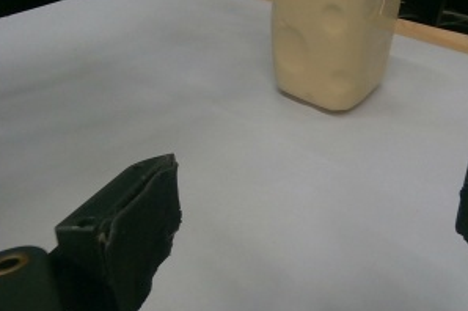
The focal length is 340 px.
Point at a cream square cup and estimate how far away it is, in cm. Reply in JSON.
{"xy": [336, 2], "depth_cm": 22.4}
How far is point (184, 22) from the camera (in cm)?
43.3
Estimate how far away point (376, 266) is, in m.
0.190
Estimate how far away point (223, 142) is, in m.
0.267
